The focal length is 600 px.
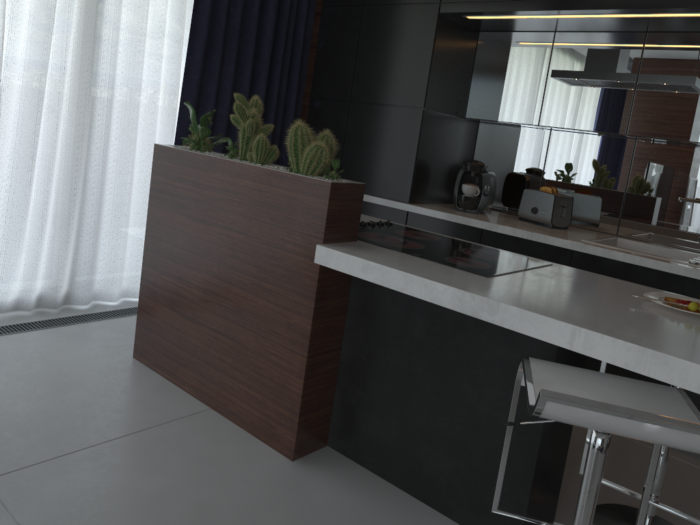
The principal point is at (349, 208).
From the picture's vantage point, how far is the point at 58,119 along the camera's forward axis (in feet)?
9.71

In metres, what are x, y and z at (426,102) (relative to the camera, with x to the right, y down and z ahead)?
(0.45, -0.62, 3.52)

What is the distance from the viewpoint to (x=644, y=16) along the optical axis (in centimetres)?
286

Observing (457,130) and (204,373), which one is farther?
(457,130)

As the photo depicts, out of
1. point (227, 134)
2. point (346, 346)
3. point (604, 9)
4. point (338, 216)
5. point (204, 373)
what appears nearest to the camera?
point (338, 216)

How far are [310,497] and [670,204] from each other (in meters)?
2.52

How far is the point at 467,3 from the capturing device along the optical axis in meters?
3.32

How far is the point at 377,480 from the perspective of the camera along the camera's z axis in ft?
6.62

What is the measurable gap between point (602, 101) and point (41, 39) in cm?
288

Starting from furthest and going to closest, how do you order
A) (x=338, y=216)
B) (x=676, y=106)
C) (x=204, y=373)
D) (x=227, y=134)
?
(x=227, y=134)
(x=676, y=106)
(x=204, y=373)
(x=338, y=216)

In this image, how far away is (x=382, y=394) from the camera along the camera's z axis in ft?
6.66

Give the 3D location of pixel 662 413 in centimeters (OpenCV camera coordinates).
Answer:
(67, 44, 129)

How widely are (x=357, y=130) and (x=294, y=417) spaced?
7.08 ft

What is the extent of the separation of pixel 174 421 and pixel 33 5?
201 cm

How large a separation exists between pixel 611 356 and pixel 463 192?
2254 mm

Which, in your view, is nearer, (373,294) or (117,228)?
(373,294)

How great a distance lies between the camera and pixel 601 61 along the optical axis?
3328 millimetres

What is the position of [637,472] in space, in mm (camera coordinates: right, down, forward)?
(1107, 1014, 2325)

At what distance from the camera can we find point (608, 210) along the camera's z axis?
11.5 ft

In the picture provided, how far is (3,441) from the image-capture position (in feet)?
6.35

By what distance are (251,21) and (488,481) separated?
113 inches

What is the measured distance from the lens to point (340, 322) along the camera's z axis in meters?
2.11
